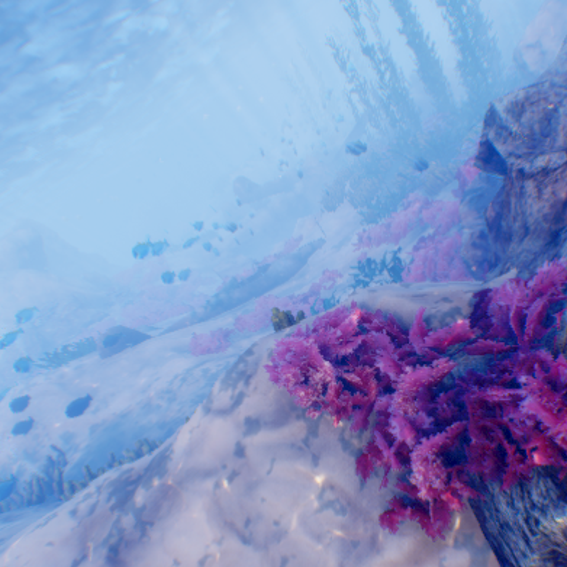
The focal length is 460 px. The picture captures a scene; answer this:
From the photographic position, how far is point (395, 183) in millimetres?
20471

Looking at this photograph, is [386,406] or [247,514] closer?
[386,406]

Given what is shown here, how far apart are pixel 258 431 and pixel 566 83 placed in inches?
257

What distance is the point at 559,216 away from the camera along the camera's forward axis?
5.74 metres

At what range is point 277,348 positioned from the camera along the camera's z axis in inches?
194

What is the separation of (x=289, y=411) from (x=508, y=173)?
4.33 metres

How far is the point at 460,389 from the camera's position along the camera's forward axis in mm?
4119

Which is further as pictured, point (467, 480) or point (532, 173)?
point (532, 173)

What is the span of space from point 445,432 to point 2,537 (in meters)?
8.30

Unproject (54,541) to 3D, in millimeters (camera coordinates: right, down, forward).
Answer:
(-2954, 3387, 6067)

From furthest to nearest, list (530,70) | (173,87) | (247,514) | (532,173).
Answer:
1. (173,87)
2. (530,70)
3. (532,173)
4. (247,514)

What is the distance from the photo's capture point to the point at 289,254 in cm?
2119

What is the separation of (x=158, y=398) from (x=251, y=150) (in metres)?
61.6

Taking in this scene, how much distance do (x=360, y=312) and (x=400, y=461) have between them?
1.65 meters

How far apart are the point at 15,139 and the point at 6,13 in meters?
16.0

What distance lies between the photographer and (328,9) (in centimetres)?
7405

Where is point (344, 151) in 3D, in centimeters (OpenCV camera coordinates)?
(444, -895, 3341)

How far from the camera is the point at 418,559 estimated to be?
406 cm

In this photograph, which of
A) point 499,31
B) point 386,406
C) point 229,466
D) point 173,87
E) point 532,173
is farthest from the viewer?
point 173,87

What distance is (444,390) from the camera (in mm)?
4508

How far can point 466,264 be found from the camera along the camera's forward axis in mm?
10093

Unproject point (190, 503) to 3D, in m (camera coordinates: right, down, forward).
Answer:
(-1.07, 2.59, 5.30)

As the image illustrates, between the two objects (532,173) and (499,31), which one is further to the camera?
(499,31)
